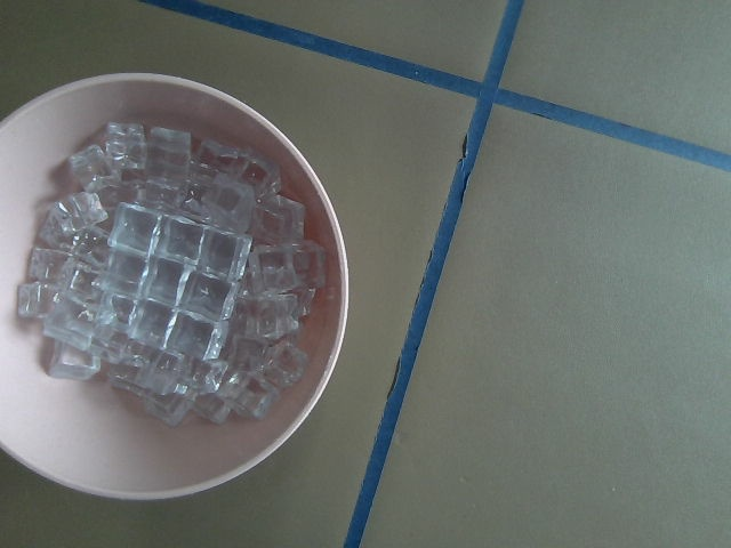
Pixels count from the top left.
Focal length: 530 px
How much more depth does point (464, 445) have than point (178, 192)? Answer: About 49 millimeters
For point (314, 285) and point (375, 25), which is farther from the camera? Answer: Point (375, 25)
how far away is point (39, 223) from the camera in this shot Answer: About 302 millimeters
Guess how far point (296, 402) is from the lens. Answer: About 273 millimeters
